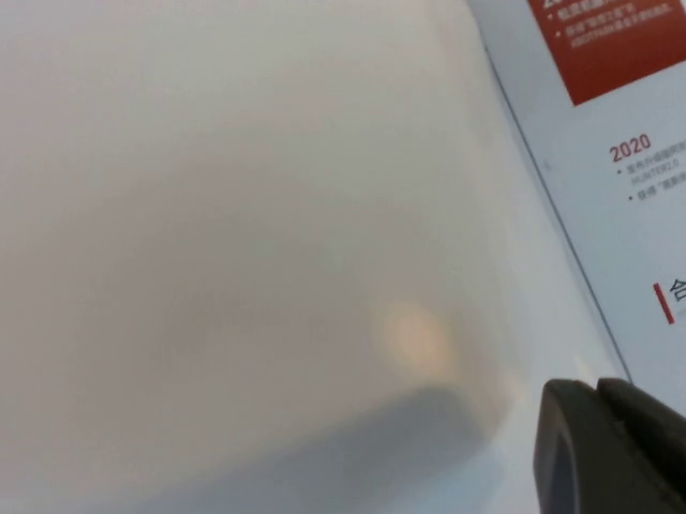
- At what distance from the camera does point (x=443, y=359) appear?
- 165 millimeters
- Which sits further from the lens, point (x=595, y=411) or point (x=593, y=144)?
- point (x=593, y=144)
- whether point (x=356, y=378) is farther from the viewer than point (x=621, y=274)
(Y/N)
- N
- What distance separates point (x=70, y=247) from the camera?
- 155 millimeters
